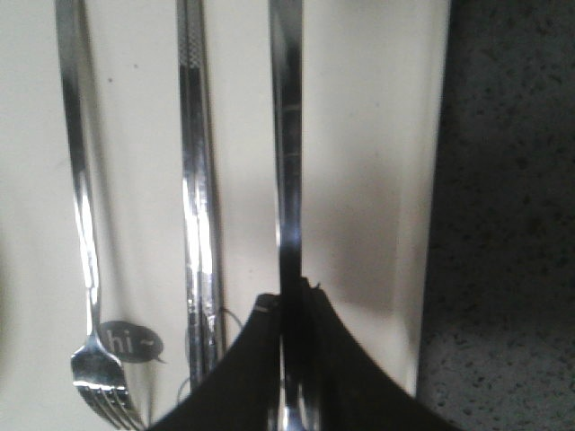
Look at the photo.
<question>So how far away from us is the point at <392, 189> in this picture? Roughly is fine.</question>
<answer>6 inches.</answer>
<question>Estimate the distance from the camera to the point at <47, 304>. Roughly is fine.</question>
<answer>8 inches.</answer>
<question>Which has the lower depth value, the point at <266, 119> or the point at <69, 198>?</question>
<answer>The point at <266, 119>.</answer>
<question>Order the point at <294, 402> and the point at <242, 67> by distance to the camera: which is closest?</question>
<answer>The point at <294, 402>.</answer>
<question>Depth to the point at <490, 224>, please. Roughly is fine.</question>
<answer>5 inches.</answer>
<question>Estimate the true distance between the point at <69, 198> and the point at <392, 189>. Roughly is fine.</question>
<answer>5 inches.</answer>
